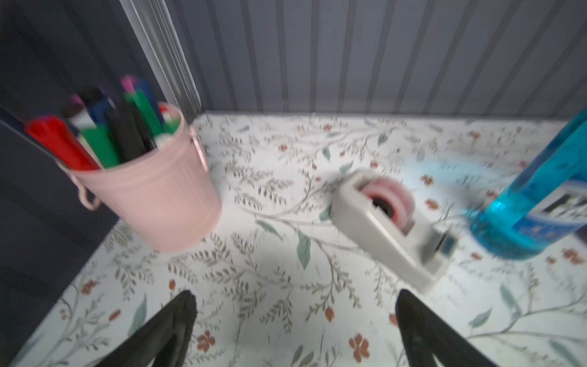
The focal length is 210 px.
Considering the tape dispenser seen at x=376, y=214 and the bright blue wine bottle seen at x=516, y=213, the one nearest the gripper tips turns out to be the tape dispenser.
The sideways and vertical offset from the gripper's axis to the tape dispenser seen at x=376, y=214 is 7.8 cm to the right and 2.4 cm down.
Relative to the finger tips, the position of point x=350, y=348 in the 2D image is lower.
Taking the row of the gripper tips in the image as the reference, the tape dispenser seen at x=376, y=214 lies above it.
